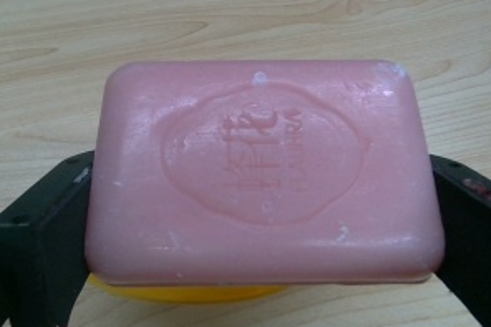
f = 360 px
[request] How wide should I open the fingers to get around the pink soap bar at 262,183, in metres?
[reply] 0.049 m
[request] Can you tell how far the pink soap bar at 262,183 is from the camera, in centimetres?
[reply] 7.6 cm
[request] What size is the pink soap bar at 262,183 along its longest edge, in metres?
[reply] 0.074 m
